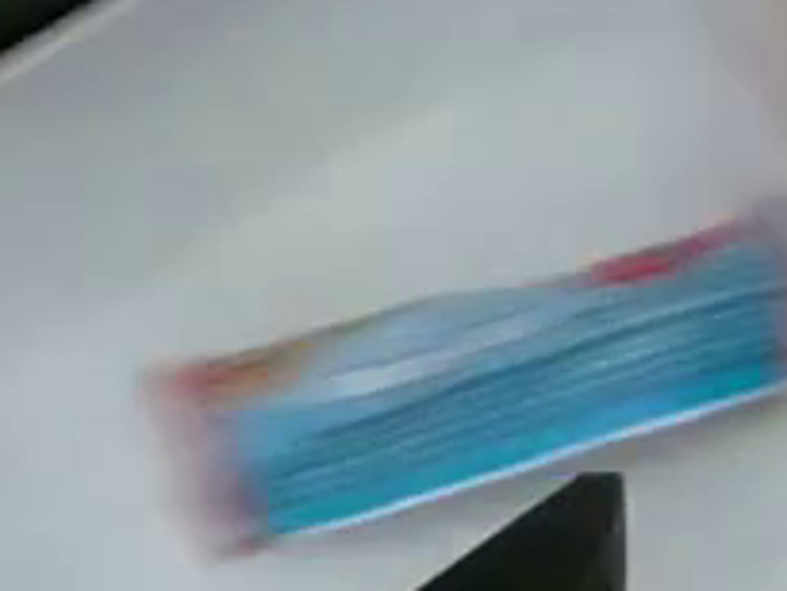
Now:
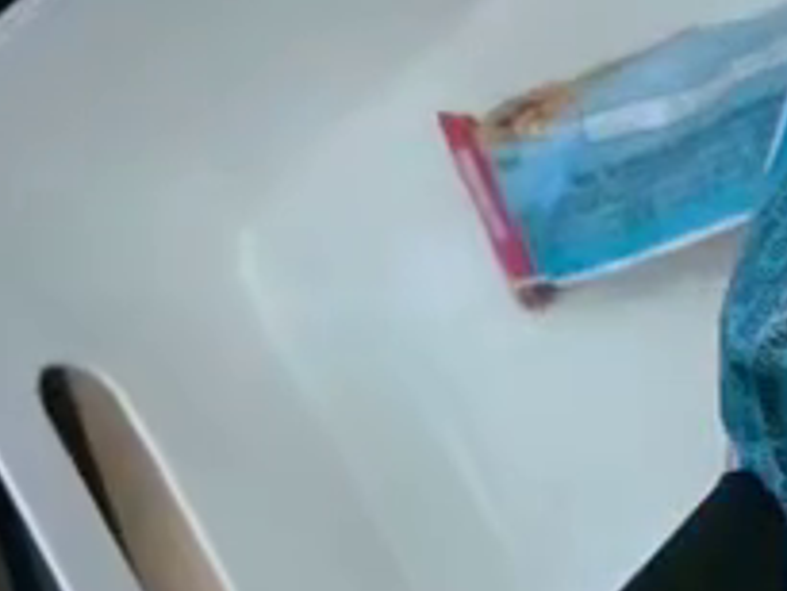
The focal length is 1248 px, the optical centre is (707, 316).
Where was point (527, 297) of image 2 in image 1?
[236, 550]
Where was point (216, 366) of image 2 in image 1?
out of view
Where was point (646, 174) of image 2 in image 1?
[369, 436]
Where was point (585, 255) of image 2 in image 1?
[299, 512]
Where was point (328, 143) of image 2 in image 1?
[19, 379]
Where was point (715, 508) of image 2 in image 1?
on the gripper
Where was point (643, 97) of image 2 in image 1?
[372, 363]
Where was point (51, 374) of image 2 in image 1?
out of view
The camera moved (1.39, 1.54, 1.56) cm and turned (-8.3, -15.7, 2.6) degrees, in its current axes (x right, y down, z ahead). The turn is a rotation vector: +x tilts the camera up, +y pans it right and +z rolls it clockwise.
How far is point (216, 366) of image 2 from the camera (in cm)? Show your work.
In image 1: out of view, so can't triangulate
Depth by eye: about 24.1 cm
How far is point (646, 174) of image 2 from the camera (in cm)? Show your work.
In image 1: (369, 436)
Lens distortion: small
With the camera's turn undone = (369, 436) rotated by (8.3, 15.7, -2.6) degrees = (721, 260)
Disparity in y = 260 - 174 = 86 px
Pixels from centre = 260 - 316 = -56 px
Depth = (focal length * move down - pixels from centre * move ahead) / disparity = (1248 * 1.54 - (-56) * 1.56) / 86 = (1921.92 - (-87.36)) / 86 = 2009.28 / 86 = 23.4 cm
